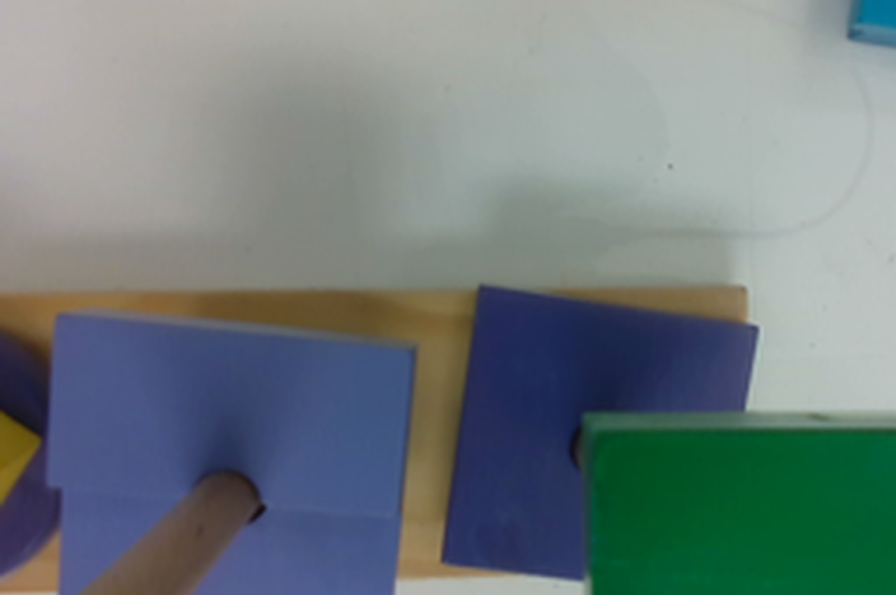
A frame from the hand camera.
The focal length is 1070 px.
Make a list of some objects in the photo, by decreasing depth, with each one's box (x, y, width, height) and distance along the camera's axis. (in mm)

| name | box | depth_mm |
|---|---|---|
| purple square block | [444, 287, 312, 294] | 295 |
| purple round block | [0, 332, 60, 246] | 289 |
| yellow block | [0, 413, 42, 91] | 272 |

